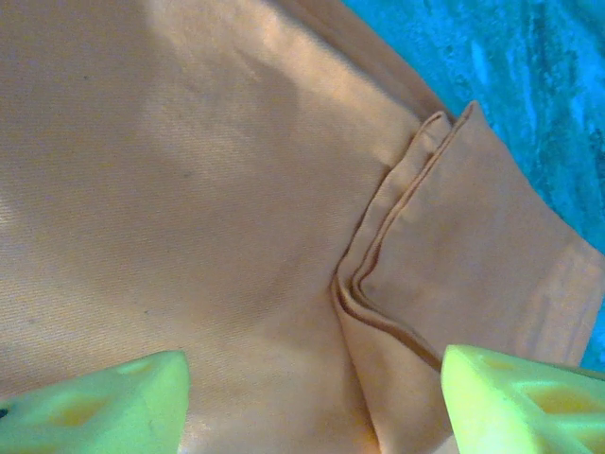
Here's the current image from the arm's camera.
Looking through the camera, pixel <6, 202> is about 5.8 in away.
From the viewpoint of this photo, pixel <303, 248> is 8.4 in away.
Measured from the camera, pixel <475, 287> is 11.8 in away.
In this image, the depth of pixel <270, 137> is roughly 7.7 in.
Pixel <90, 53> lies at roughly 6.1 in from the camera.
A string stretched from pixel <91, 289> to pixel <151, 121> would measure 3.2 in.
Measured in 3D, the distance from pixel <6, 202> to pixel <475, 287> is 12.0 in.
